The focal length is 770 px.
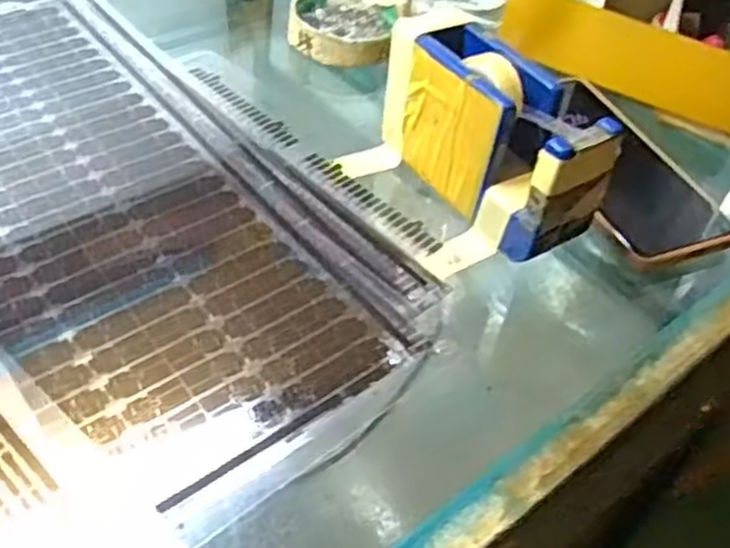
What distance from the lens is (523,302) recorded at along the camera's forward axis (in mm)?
639

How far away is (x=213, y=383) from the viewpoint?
1.129ft

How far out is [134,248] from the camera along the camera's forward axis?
0.396m

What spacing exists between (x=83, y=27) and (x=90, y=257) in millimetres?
232

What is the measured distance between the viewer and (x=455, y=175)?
0.430 metres

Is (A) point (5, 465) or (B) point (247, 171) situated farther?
(B) point (247, 171)

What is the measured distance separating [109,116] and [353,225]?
0.568 feet

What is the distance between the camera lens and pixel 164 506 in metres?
0.305

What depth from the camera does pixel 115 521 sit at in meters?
0.298

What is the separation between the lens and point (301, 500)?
0.315m

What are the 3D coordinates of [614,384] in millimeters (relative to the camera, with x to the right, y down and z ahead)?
(120, 52, 379)

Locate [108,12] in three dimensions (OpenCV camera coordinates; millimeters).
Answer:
(-189, -193, 555)

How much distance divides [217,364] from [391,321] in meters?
0.086

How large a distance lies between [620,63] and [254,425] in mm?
391

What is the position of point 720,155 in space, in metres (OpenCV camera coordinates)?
(0.244, -0.082, 0.533)

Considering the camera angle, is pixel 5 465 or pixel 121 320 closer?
pixel 5 465

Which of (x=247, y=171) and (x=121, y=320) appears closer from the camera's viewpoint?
(x=121, y=320)

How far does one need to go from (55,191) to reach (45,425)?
0.150m

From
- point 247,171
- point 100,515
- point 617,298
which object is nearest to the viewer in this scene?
point 100,515

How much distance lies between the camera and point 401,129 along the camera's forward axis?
1.496 ft

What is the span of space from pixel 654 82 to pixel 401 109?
0.215 m

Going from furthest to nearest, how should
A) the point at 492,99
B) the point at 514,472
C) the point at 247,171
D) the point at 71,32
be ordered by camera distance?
the point at 71,32 → the point at 247,171 → the point at 492,99 → the point at 514,472

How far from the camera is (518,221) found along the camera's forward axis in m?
0.402
